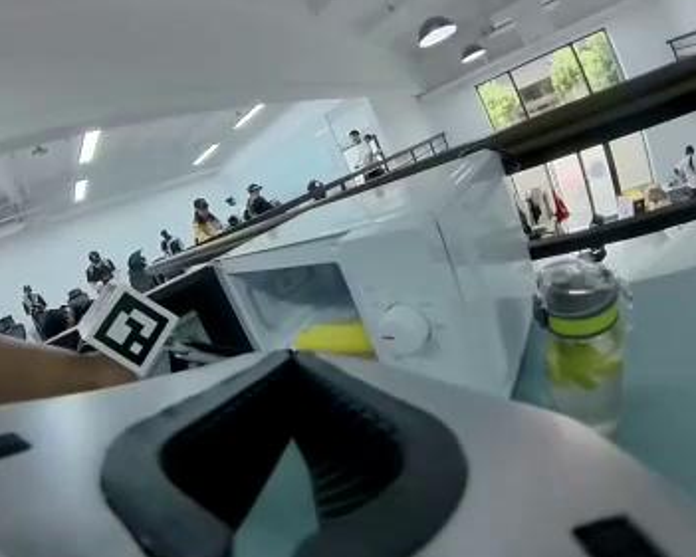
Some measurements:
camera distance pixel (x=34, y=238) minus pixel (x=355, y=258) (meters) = 3.7
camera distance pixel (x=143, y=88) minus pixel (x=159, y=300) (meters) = 1.2
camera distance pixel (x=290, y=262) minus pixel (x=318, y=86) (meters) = -2.9
